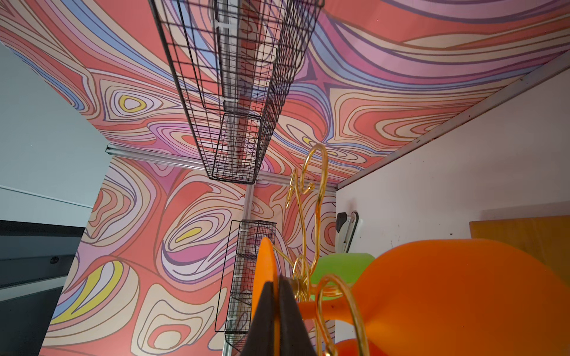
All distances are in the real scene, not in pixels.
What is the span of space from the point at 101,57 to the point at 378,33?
539mm

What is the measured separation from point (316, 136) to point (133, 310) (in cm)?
81.0

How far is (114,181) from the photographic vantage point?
2.566 feet

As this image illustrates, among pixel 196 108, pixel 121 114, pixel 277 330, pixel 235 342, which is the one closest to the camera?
pixel 277 330

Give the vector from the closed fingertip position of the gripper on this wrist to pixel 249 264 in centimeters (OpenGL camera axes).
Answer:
(-9.1, -25.9, -66.4)

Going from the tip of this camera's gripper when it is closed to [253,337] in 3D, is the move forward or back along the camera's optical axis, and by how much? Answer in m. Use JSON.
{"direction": "back", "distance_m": 0.033}

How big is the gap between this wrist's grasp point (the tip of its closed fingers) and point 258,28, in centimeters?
35.0

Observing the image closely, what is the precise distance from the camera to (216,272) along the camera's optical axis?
0.752 meters

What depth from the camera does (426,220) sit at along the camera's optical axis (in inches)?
16.78

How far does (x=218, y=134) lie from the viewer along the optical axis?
0.641 metres

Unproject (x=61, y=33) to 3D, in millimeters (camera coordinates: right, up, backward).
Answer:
(-407, 260, -382)

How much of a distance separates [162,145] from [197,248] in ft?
1.283

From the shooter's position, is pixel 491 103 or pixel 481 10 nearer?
pixel 481 10

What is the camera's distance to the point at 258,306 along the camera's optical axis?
75mm

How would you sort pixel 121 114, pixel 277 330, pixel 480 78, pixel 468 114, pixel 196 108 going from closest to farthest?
pixel 277 330
pixel 480 78
pixel 468 114
pixel 196 108
pixel 121 114

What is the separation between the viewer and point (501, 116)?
32.3cm

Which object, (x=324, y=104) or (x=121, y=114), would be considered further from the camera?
(x=121, y=114)

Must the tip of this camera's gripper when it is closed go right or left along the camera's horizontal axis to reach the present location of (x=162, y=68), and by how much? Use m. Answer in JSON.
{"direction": "left", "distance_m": 0.234}

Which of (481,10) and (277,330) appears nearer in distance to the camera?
(277,330)

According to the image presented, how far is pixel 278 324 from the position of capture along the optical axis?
73 millimetres

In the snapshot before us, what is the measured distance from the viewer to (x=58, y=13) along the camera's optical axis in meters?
0.346

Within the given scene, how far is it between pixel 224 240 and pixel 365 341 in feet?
2.483

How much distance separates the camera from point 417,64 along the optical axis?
13.01 inches

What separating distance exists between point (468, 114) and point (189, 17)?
20.93 inches

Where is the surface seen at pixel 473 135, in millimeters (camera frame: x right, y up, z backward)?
(363, 72, -359)

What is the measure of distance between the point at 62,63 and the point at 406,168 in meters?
0.849

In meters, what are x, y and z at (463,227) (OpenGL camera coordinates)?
(0.338, -0.082, -0.353)
